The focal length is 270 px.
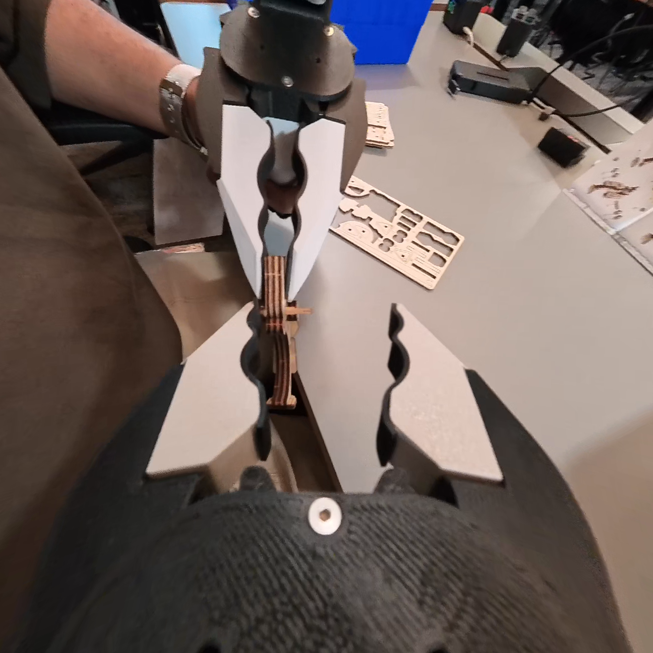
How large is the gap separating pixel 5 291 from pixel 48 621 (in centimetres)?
19.5

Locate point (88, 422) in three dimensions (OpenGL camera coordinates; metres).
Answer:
(-0.153, -0.062, -0.176)

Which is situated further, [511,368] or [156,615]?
[511,368]

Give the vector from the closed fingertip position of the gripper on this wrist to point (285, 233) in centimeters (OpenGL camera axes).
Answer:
(-4.2, 8.0, -12.5)

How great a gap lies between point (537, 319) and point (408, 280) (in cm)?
13.1

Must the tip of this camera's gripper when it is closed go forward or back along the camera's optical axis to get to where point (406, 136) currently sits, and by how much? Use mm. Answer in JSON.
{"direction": "forward", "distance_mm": 235}

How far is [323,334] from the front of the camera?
232mm

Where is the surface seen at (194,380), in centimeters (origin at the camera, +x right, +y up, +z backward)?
(-4.1, -1.6, -8.4)

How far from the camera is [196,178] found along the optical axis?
79.4 cm

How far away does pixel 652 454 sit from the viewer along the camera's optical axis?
22.0 centimetres

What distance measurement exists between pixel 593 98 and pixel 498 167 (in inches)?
15.13

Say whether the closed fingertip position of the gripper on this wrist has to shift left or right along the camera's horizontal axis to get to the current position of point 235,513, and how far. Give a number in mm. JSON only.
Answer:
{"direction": "left", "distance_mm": 17}

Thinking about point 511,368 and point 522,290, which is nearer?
point 511,368

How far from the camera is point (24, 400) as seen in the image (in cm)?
15.2

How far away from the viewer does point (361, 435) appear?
199 millimetres

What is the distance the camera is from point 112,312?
214 millimetres

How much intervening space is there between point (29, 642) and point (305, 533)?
4.1 cm

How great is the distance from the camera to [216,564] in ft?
0.144

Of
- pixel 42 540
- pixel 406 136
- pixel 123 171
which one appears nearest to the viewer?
pixel 42 540

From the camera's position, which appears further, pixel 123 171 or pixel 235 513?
pixel 123 171

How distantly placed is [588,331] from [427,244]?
177mm

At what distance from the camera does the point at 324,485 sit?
0.208m

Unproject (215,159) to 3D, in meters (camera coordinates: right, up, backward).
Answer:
(-0.057, 0.086, -0.141)

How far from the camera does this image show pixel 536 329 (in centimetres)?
26.3

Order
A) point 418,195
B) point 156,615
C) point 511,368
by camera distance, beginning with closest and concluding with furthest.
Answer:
point 156,615 → point 511,368 → point 418,195

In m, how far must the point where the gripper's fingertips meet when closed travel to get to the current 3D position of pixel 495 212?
0.302

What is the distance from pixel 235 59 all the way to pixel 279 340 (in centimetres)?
14.8
